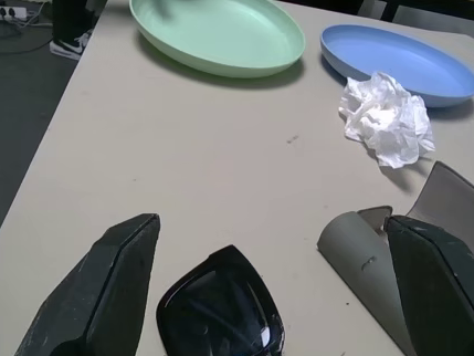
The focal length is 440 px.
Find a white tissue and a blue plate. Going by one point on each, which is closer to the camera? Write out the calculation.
White tissue: at (386, 117), depth ≈ 37.0 cm
Blue plate: at (359, 51), depth ≈ 55.4 cm
Comparison: 37.0 < 55.4
Answer: white tissue
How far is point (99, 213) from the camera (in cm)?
25.1
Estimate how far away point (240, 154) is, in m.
0.331
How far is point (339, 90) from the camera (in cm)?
46.7
